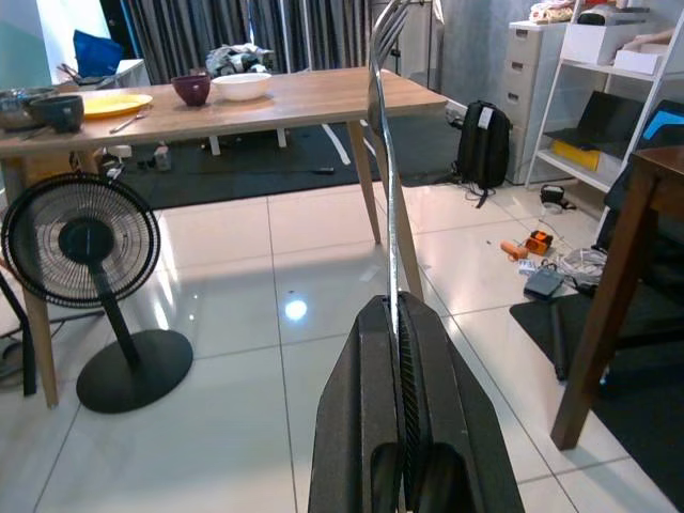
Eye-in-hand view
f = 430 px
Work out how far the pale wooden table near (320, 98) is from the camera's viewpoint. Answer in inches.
The camera is 39.1 inches from the pale wooden table near (320, 98).
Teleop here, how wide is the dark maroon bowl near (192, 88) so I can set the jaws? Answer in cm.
7.4 centimetres or so.
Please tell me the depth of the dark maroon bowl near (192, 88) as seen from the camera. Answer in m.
Close to 0.989 metres.
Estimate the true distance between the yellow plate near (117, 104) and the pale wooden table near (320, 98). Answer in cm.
I'd say 48.3 centimetres.
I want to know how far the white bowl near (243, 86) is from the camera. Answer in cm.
Roughly 100.2 centimetres from the viewpoint.
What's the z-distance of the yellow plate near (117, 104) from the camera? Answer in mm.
Its depth is about 1017 millimetres.
